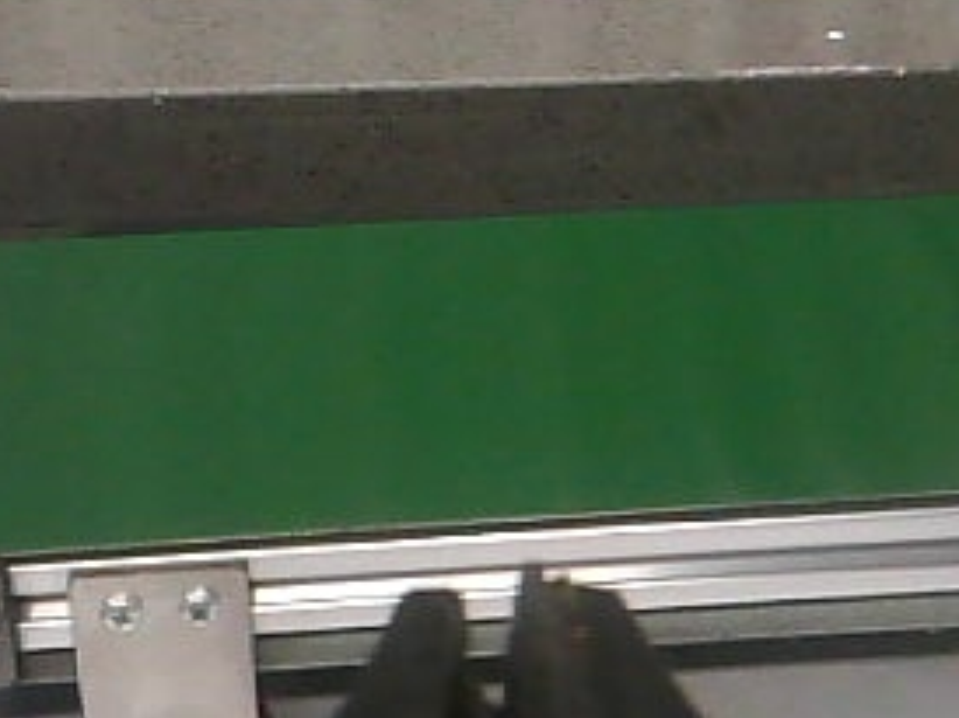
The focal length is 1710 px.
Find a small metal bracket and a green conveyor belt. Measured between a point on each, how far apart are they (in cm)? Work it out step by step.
Small metal bracket: at (159, 639), depth ≈ 33.1 cm
Green conveyor belt: at (292, 380), depth ≈ 38.8 cm
Offset across the image ≈ 5.1 cm
Depth offset = 38.8 − 33.1 = 5.7 cm
Total distance = √(offset across the image² + depth offset²) = √(5.1² + 5.7²) = 7.6 cm
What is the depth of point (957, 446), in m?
0.360
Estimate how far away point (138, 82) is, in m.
0.500
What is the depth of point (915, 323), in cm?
41.0
